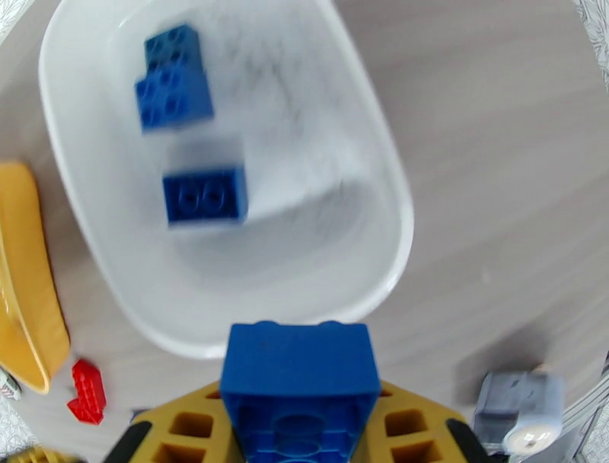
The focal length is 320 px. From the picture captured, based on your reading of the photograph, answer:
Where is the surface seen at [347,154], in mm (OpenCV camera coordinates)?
(26, -46, 180)

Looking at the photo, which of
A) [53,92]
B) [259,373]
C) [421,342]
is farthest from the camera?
[421,342]

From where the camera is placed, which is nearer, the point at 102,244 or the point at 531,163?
the point at 102,244

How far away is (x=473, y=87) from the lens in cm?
16.6

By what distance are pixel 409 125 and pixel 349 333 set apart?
152 millimetres

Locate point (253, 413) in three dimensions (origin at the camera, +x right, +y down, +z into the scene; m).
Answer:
(-0.010, 0.037, 0.058)

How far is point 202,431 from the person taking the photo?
0.066 m

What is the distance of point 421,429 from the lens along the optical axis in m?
0.061

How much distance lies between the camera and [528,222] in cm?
18.7

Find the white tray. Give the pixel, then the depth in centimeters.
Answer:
[388,251], 14.1 centimeters

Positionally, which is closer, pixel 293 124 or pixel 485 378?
pixel 293 124

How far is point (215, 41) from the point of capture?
167 millimetres

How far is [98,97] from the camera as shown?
0.548 ft

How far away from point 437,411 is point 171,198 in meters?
0.171

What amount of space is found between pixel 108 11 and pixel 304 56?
146 mm

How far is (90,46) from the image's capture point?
15.0cm

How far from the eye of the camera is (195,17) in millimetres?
162

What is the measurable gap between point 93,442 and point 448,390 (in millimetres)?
521

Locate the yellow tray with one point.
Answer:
[23, 289]
